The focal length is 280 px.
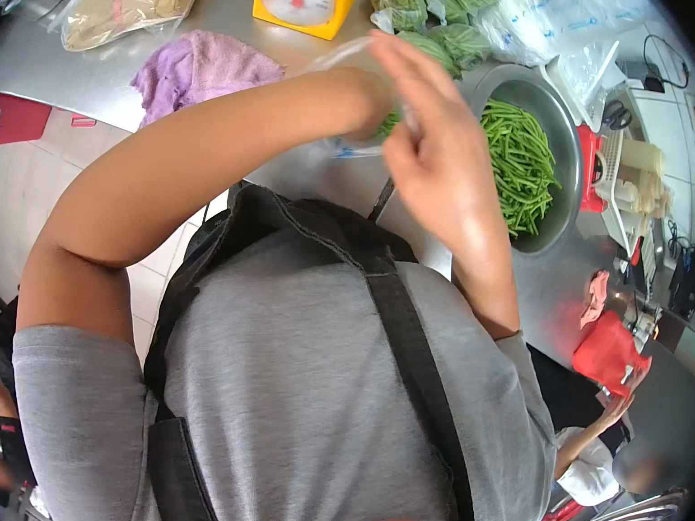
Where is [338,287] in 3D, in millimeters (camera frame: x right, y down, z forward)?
(-6, 18, 191)

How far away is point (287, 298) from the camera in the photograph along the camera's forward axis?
0.17 m

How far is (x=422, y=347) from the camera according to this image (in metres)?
0.16

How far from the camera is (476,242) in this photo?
168mm

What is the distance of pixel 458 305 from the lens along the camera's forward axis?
0.635 ft

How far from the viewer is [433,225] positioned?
0.17m

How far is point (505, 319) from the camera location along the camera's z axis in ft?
0.81

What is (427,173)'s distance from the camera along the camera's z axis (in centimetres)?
15.1

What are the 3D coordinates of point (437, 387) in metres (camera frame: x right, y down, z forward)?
(0.055, 0.075, 0.149)

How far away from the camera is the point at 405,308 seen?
178 mm

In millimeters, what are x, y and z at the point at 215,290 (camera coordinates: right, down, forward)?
(-80, 18, 155)

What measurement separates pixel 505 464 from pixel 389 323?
0.14m

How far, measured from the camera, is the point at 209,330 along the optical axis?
137 mm
